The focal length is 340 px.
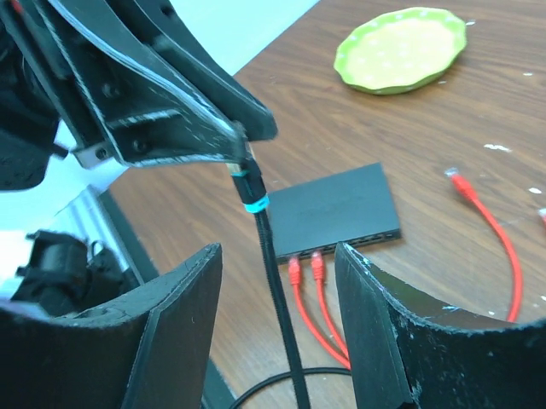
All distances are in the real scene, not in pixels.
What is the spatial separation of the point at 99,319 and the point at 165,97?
0.106 meters

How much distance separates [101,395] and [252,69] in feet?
2.351

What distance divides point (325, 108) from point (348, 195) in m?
0.200

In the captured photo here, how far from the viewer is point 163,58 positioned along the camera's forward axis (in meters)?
0.150

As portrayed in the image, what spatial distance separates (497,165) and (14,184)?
0.482m

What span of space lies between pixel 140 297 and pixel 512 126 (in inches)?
18.70

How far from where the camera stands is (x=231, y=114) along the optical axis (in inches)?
5.77

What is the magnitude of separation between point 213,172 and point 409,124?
0.316 m

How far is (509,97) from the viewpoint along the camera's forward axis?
0.432 meters

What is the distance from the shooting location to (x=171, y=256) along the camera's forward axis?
0.507 metres

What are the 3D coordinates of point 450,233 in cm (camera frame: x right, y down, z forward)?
(18.9, 2.7, 37.1)

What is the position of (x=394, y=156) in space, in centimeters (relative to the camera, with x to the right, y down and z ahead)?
(15.5, -7.2, 45.1)

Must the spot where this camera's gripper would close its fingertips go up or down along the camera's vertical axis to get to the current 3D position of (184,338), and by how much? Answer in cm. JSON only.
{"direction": "down", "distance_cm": 1.8}

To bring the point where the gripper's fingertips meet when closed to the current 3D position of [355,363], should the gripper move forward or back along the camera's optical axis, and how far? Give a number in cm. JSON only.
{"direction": "back", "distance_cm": 4.4}

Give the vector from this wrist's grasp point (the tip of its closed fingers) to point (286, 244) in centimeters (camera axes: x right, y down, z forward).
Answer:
(0.9, 2.4, 26.5)

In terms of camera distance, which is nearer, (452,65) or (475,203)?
(475,203)

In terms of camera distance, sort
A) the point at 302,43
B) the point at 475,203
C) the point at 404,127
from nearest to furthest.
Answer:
the point at 475,203
the point at 404,127
the point at 302,43

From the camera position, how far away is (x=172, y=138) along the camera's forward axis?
0.516 ft

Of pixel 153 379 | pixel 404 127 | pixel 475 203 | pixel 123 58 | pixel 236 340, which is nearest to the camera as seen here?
pixel 153 379

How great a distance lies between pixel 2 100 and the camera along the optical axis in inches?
8.72

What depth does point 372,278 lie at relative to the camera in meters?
0.105

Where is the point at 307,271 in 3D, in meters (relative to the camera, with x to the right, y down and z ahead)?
(0.034, 0.076, 0.412)

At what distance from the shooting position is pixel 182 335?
8.9 cm

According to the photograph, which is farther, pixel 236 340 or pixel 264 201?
pixel 236 340

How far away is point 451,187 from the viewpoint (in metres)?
0.398

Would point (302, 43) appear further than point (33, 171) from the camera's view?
Yes

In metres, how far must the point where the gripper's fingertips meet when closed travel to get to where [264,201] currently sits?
0.025
